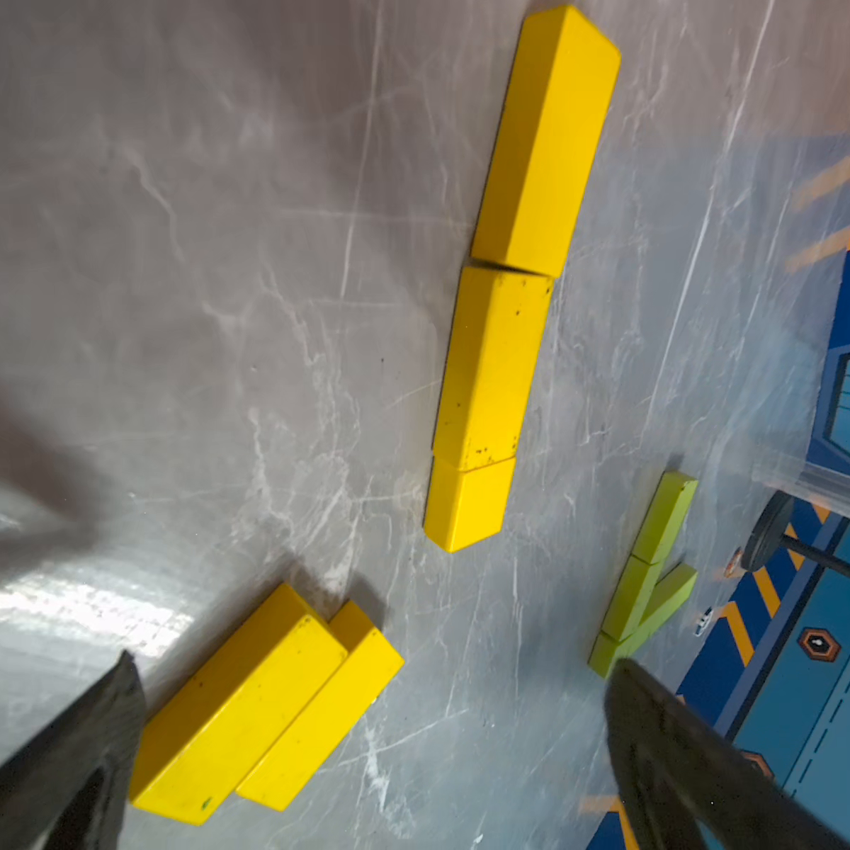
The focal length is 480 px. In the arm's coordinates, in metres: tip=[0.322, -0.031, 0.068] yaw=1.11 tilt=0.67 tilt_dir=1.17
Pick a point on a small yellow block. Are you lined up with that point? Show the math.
Small yellow block: pixel (467, 497)
Going straight down, the gripper lands at: (262, 545)
Offset right in the image ≈ 0.068 m
Offset up in the image ≈ -0.006 m, after correcting for the viewing angle (in raw pixels, the point is above the landing spot)
Image right, in the arm's axes = (cos(yaw), sin(yaw)) = (cos(1.11), sin(1.11)) = (0.445, 0.896)
Image up, in the arm's axes = (-sin(yaw), cos(yaw)) = (-0.896, 0.445)
Move = offset right * image right + offset up * image up = 0.068 * (0.445, 0.896) + (-0.006) * (-0.896, 0.445) = (0.036, 0.058) m
Goal = tip + move = (0.322, -0.031) + (0.036, 0.058) = (0.358, 0.027) m
Distance to move = sqrt(0.036^2 + 0.058^2) = 0.068 m
Lined up (within 0.02 m)? 0.068 >= 0.02, so no
